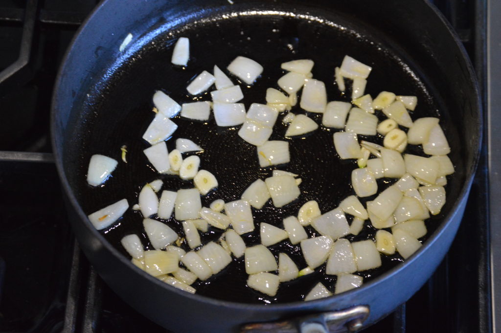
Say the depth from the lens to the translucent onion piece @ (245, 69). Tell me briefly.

Roughly 530 mm from the viewpoint.

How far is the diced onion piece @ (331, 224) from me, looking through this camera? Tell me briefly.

Somewhere near 479 mm.

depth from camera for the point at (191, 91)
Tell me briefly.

Close to 523 mm.

